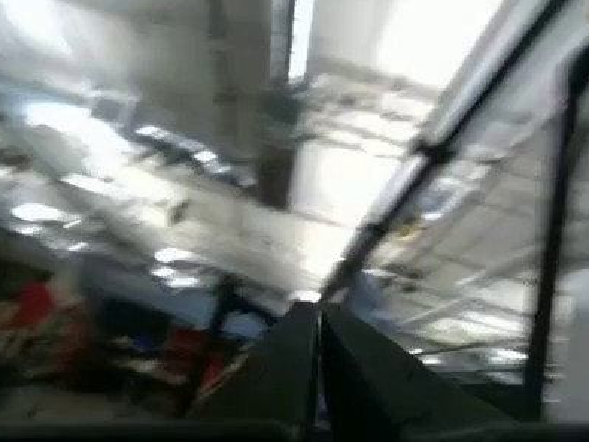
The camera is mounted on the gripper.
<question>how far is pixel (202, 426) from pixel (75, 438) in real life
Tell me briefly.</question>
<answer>Looks like 1 cm.</answer>
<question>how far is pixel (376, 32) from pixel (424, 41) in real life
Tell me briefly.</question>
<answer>Looks like 15 cm.</answer>
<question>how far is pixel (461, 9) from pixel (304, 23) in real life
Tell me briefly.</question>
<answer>Looks like 46 cm.</answer>
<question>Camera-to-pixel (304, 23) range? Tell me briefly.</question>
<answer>Maybe 151 cm.</answer>
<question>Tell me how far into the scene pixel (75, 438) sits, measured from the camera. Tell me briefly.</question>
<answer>Somewhere near 3 cm.</answer>
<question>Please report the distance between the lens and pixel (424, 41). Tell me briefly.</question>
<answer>The camera is 142 cm from pixel (424, 41).</answer>
